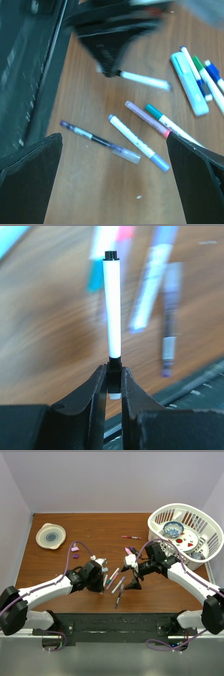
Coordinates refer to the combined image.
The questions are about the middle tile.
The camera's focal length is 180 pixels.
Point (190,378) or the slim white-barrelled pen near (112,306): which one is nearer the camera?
The slim white-barrelled pen near (112,306)
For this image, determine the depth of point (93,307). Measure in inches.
Roughly 7.4in
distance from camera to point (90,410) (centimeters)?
Roughly 6.8cm
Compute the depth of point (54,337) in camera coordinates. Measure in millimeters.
Roughly 186mm
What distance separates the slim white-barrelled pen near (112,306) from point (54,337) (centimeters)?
Roughly 9.5cm
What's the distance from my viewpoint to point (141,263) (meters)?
Roughly 0.188m
